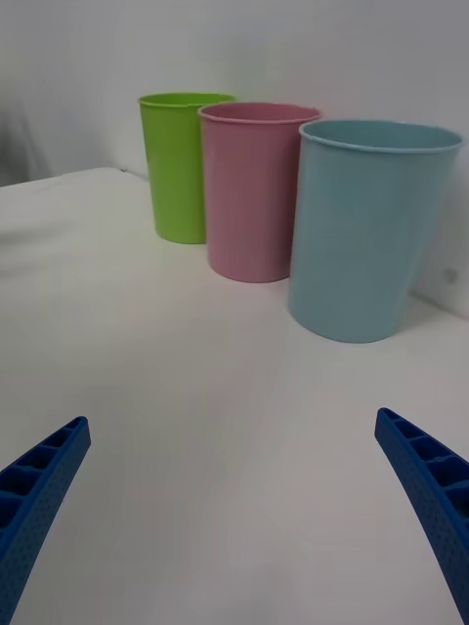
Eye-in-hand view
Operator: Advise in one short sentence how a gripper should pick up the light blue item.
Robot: Grip its rim with one finger inside and one outside, and lift gently.
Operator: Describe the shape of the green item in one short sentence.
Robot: It is a round, open-topped container that tapers toward the base.
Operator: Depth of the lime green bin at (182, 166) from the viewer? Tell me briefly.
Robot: Roughly 23.2 inches from the viewpoint.
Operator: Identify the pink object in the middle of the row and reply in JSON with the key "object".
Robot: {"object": "bin"}
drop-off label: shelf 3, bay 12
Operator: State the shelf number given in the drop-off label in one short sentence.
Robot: The drop-off label gives shelf 3.
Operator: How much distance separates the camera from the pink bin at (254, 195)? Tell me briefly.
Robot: Maybe 19.4 inches.
